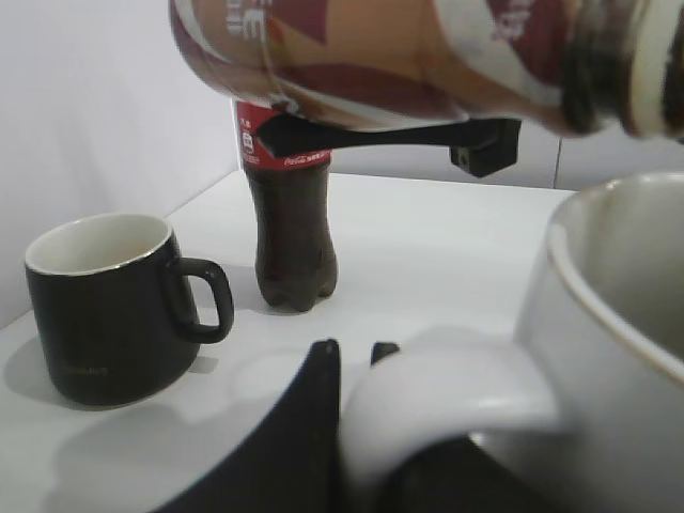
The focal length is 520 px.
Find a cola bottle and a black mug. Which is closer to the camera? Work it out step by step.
Cola bottle: at (290, 214), depth ≈ 35.6 cm
Black mug: at (102, 310), depth ≈ 28.3 cm
Compare the depths: 28.3 < 35.6
Answer: black mug
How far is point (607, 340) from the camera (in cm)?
6.6
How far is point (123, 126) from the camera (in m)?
0.48
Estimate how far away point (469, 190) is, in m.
0.59
